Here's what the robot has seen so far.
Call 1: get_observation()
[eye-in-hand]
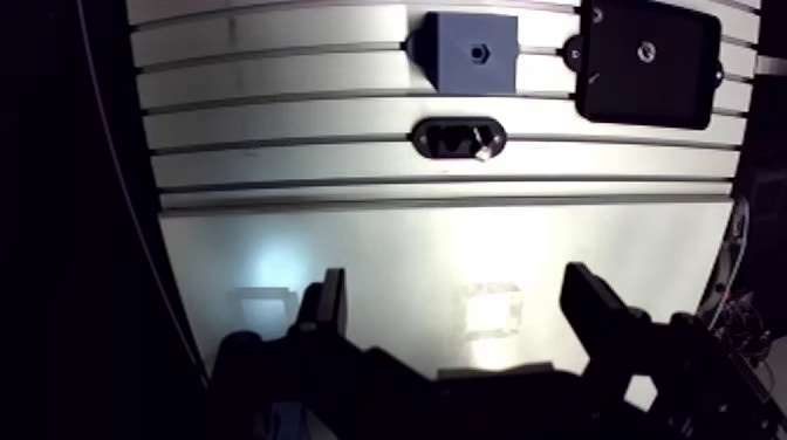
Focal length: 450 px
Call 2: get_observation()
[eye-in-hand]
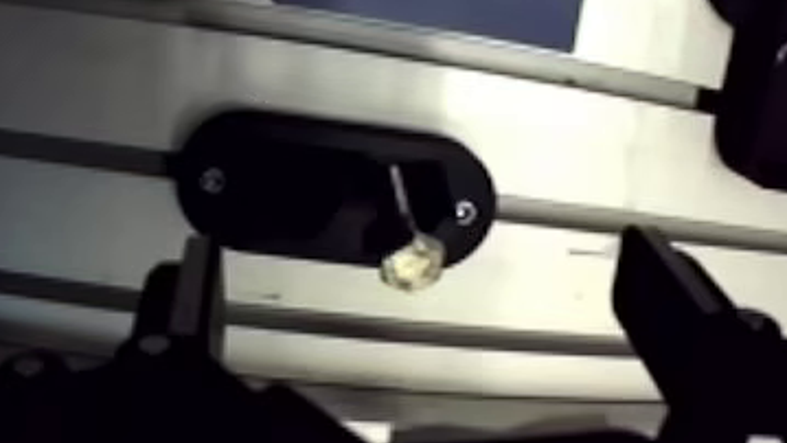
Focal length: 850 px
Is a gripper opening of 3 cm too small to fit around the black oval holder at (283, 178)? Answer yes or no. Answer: Yes.
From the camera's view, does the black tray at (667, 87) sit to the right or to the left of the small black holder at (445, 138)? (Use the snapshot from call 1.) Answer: Right.
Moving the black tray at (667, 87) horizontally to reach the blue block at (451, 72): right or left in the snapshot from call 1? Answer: Left.
